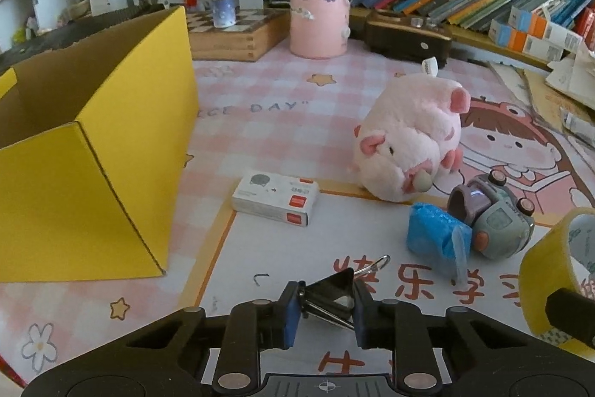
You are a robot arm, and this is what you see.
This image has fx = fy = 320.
If one arm comes in from the left edge of the photo and another from the right, which arm is farther from the blue packet located at (438, 237), left or right? left
To make the centring error on the grey toy car located at (493, 216) worse, should the camera be rotated right or left? left
Which way should the open yellow cardboard box located at (94, 174) slide to reach the farther side edge of the photo, right or left? right
Should I tell a person facing the camera to turn to their left from the black binder clip located at (331, 297) to find the grey toy car located at (493, 216)? yes
